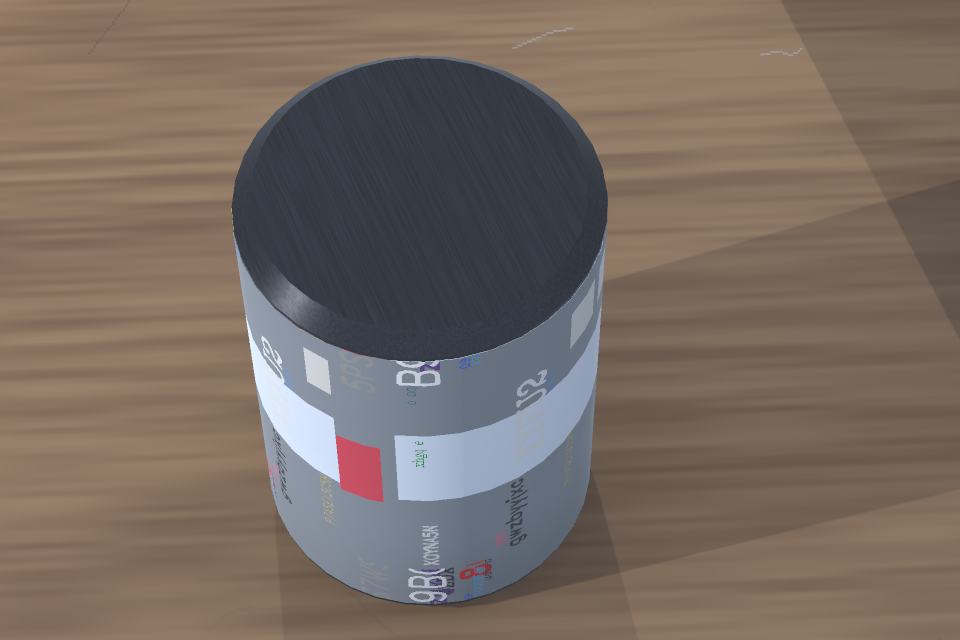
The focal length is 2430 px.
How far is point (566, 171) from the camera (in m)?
0.477
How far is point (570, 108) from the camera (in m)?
0.626
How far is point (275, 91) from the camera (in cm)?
63.0
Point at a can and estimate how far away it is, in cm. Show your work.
Pixel: (424, 322)
Edge pixels: (248, 331), (599, 331)
Size in pixels = 599 - 248 = 351 px
True size ≈ 7.1 cm
Distance = focal length * true size / size in pixels = 2430 * 7.1 / 351 = 49.2 cm
